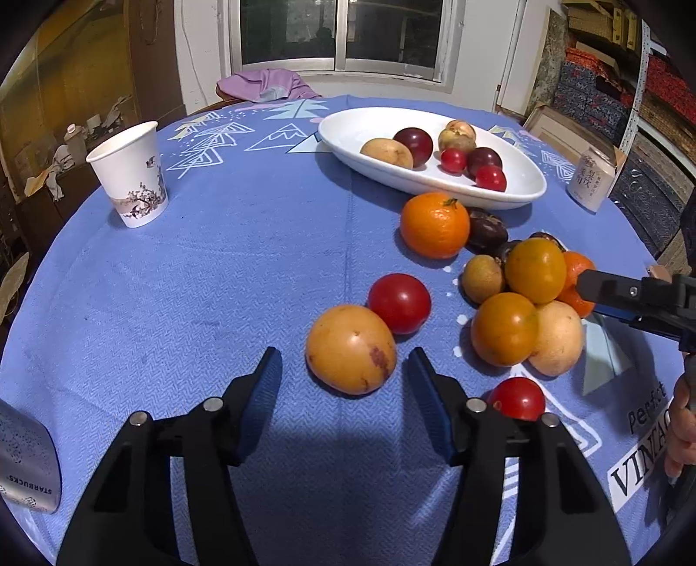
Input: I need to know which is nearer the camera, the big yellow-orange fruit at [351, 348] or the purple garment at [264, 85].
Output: The big yellow-orange fruit.
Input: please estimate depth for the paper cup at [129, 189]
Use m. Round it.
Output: 0.16 meters.
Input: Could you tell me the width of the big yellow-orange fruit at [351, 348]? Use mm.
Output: 38 millimeters.
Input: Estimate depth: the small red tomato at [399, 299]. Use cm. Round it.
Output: 12 centimeters.
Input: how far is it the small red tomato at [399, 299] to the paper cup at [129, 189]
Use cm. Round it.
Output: 23 centimeters.
